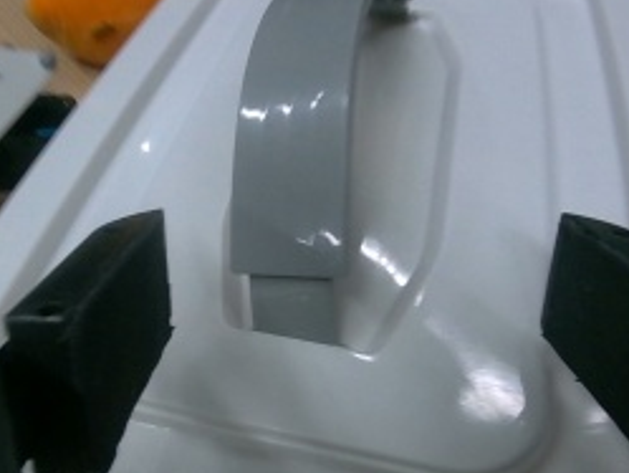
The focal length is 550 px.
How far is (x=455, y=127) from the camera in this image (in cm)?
15.5

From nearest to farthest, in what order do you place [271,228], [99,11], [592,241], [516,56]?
[592,241] → [271,228] → [516,56] → [99,11]

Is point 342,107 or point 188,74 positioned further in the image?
point 188,74

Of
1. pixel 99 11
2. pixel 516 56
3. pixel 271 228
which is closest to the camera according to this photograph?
pixel 271 228

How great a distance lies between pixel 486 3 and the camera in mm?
190

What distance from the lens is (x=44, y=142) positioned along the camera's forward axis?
0.862 ft

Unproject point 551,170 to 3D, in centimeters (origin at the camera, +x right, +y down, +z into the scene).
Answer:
(6.2, -1.7, 14.4)

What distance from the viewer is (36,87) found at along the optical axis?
20.4 centimetres

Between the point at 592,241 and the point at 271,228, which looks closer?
the point at 592,241

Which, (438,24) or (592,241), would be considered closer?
(592,241)

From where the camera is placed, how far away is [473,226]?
0.443 feet

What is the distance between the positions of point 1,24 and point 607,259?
0.525m

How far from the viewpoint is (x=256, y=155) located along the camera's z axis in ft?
0.357

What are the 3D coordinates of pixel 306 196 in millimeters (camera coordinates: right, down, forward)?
(-1, -8, 106)

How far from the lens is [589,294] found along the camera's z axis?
86 mm

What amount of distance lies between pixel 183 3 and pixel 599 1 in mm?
144

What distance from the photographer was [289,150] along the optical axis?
107 millimetres

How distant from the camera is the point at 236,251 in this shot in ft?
0.363

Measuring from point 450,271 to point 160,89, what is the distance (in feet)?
0.366

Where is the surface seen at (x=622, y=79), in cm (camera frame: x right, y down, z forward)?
(8.6, -4.4, 15.3)

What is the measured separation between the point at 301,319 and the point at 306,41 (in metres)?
0.058

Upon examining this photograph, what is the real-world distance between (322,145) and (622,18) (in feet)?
0.409
